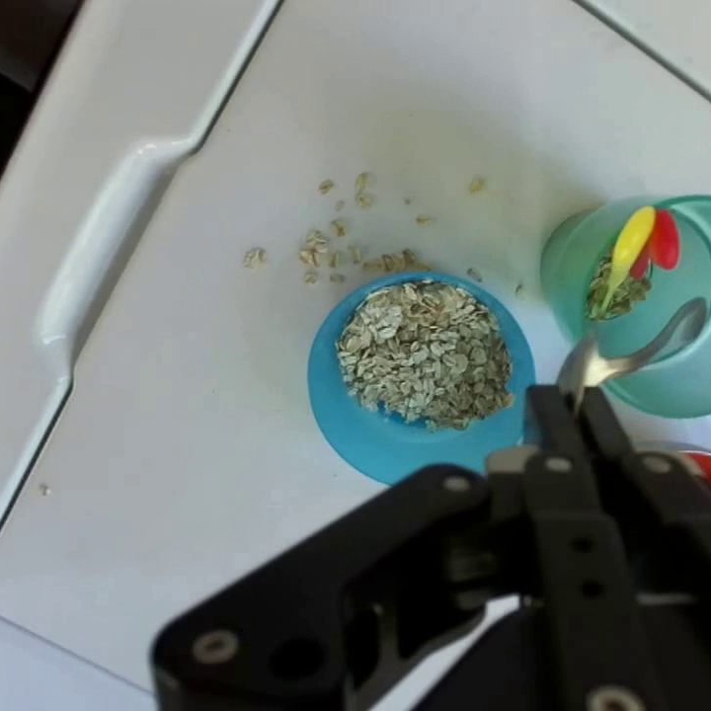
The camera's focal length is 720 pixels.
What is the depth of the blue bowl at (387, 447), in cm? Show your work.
Actual span ~ 12.1 cm
Edge pixels: (308, 391), (533, 359)
Span in the image = sqrt((533 - 308)**2 + (391 - 359)**2) = 227 px
Depth = focal length * actual span / span in the image = 720 * 12.1 / 227 = 38.4 cm
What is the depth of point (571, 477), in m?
0.124
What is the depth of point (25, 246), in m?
0.410
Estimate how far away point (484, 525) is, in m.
0.120
